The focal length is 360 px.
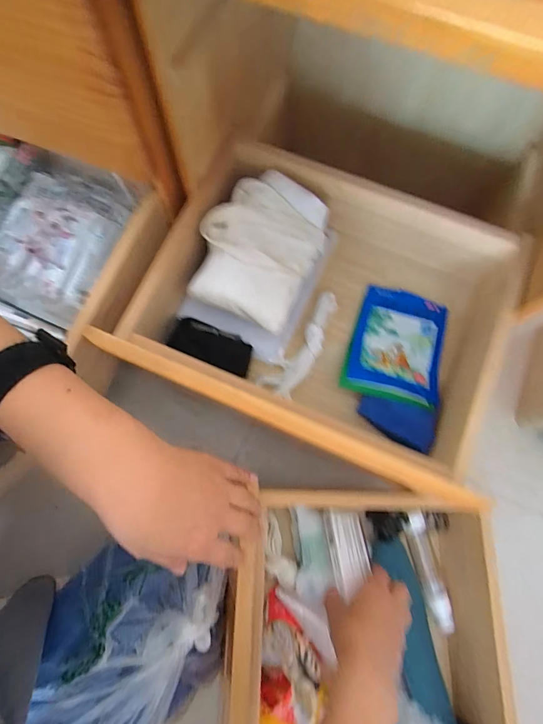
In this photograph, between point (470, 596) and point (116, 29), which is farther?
point (470, 596)

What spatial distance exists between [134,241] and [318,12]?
31.6 cm

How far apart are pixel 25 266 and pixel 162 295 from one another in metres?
0.181

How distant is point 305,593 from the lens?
0.434m

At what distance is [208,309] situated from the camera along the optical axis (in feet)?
1.541

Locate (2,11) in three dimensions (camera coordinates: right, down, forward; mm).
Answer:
(-193, -252, 259)

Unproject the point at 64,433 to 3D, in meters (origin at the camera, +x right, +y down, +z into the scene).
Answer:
(-0.121, 0.042, 0.209)

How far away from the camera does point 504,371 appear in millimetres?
608

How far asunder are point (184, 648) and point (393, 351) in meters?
0.418

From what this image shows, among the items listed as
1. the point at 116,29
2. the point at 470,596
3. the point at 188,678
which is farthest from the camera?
the point at 470,596

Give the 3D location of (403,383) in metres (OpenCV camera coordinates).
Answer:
(0.162, 0.026, 0.439)

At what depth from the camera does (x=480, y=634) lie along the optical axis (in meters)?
0.463

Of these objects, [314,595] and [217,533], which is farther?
[314,595]

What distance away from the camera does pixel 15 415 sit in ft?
0.666

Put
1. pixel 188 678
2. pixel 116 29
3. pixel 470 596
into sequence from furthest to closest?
pixel 470 596, pixel 188 678, pixel 116 29

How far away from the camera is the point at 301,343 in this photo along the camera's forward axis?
0.465 metres

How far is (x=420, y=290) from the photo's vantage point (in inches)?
19.83

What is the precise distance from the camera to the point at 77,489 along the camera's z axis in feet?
0.681

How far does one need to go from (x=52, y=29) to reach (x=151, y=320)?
25.8cm

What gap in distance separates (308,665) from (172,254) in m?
0.491

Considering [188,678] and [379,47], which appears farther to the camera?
[379,47]

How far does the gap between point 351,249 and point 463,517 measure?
17.26 inches

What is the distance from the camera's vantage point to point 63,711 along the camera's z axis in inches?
13.29
